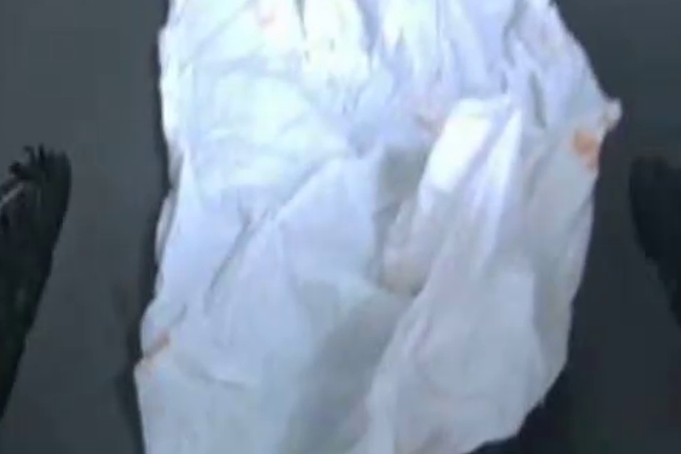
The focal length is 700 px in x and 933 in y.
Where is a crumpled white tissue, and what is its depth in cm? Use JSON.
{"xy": [360, 237], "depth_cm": 11.5}
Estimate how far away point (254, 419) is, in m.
0.104
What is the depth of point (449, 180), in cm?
11.5
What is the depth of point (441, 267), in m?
0.109
